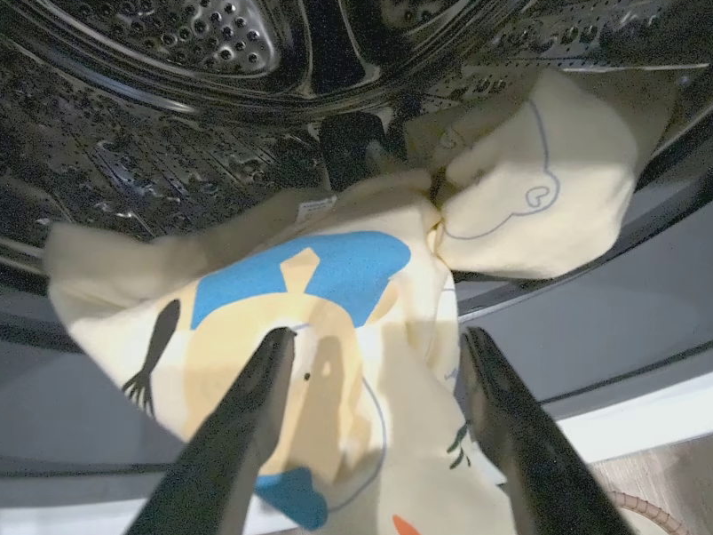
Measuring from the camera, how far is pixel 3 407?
15.6 centimetres

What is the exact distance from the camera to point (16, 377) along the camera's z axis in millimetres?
162

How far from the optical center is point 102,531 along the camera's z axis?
8.35 inches

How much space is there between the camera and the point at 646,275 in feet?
0.51

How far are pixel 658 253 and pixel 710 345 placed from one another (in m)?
0.04

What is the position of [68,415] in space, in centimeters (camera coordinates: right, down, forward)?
(-11.3, 5.8, 17.1)

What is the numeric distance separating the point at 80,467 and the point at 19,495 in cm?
2.1

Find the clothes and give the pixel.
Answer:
[345, 276]

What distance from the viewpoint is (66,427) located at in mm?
169

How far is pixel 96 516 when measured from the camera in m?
0.20

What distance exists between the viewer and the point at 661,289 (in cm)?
15.0

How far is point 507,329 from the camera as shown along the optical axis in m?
0.20

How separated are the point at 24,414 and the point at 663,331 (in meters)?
0.24

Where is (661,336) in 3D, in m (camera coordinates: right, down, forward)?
(0.110, 0.025, 0.149)
